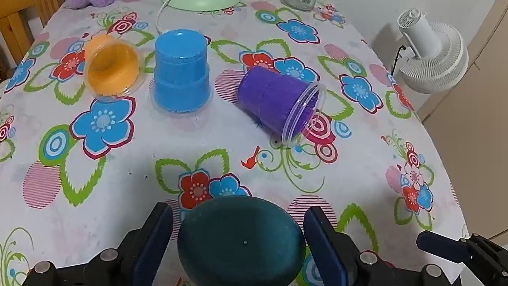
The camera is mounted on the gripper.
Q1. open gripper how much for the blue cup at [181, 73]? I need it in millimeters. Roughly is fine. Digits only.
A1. 59

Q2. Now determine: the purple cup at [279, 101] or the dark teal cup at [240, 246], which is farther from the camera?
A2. purple cup

